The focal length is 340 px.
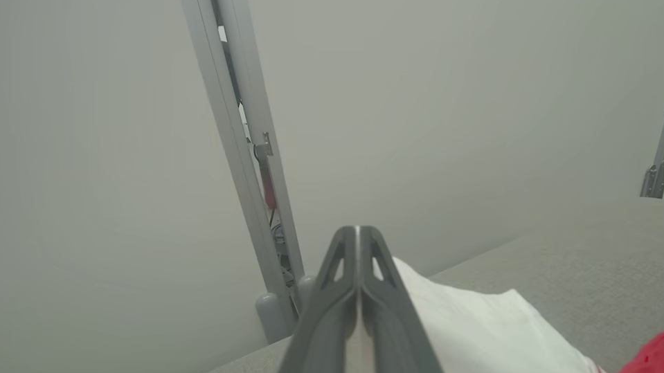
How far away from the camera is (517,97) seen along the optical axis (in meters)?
0.624

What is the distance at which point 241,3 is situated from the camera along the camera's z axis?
44.5 centimetres

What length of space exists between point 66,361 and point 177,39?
0.478 m

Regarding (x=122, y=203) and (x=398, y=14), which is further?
(x=398, y=14)

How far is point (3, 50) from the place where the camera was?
377 millimetres

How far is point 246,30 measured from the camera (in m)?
0.456

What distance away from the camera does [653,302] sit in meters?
0.256

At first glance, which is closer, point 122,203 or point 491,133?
point 122,203

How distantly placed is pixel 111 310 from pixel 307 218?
0.310 metres

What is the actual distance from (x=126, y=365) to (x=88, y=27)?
18.71 inches

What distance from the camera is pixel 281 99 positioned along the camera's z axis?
19.56 inches

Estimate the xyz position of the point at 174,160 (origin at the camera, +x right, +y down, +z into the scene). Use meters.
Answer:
(-0.206, -0.032, 0.467)

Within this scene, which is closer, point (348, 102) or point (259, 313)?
point (348, 102)

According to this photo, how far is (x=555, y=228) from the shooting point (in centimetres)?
41.5

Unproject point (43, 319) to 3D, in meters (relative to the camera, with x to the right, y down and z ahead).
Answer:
(-0.389, 0.180, 0.468)

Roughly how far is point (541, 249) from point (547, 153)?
0.417 metres

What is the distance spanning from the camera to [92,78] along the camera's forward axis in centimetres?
41.2
